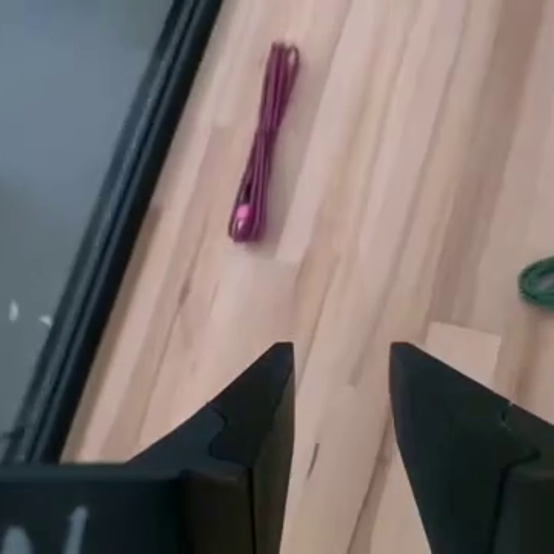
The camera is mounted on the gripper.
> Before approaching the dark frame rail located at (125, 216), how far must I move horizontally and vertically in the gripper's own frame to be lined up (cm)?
15.5 centimeters left, 3.4 centimeters down.
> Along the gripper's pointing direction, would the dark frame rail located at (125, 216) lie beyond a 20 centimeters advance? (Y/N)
Y.
